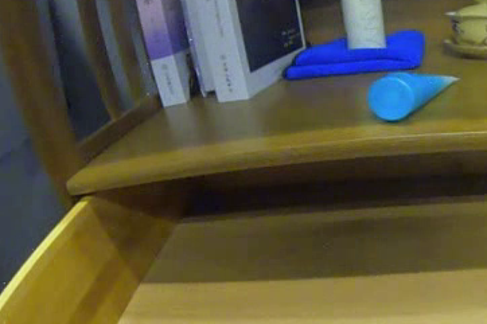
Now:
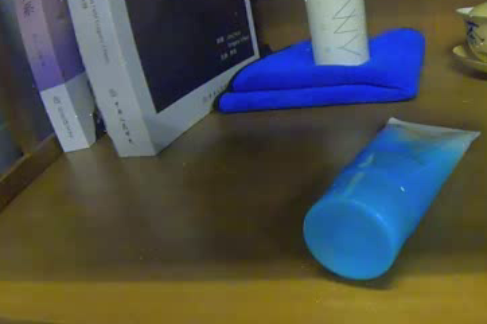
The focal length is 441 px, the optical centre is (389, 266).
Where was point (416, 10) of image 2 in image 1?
[416, 15]
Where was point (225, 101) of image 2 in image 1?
[290, 71]
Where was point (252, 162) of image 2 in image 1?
[321, 96]
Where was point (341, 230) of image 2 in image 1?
[387, 95]
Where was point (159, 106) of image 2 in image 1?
[252, 69]
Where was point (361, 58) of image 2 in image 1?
[381, 45]
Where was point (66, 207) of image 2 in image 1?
[189, 124]
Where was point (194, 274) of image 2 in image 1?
[302, 131]
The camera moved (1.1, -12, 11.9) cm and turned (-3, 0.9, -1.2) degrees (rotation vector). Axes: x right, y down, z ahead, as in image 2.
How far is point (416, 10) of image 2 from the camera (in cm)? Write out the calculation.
In image 1: (416, 15)
Lens distortion: too large to triangulate
Depth by eye ≈ 34.9 cm
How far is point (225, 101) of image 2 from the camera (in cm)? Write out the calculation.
In image 1: (290, 71)
Lens distortion: too large to triangulate
Depth by eye ≈ 26.6 cm
